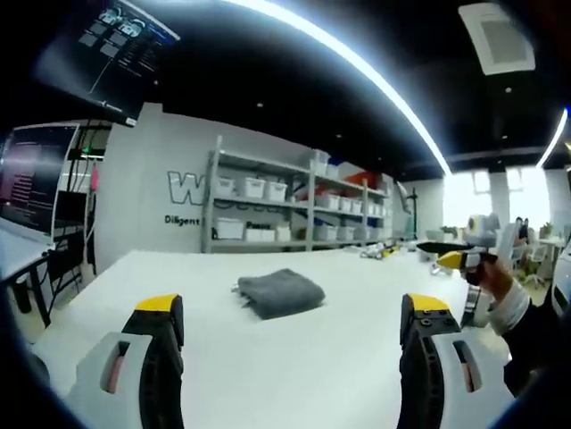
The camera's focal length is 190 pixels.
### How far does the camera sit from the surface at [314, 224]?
around 3.78 m

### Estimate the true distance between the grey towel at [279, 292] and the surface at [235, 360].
around 0.22 m

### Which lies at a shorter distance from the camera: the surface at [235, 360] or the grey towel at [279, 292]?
the surface at [235, 360]

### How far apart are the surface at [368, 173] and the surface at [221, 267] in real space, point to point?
around 5.04 m

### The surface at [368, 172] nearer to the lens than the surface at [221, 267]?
no

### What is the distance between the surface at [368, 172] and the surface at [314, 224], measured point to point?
around 2.51 m

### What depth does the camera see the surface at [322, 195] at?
around 3.34 m

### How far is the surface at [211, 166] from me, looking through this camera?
around 2.65 m

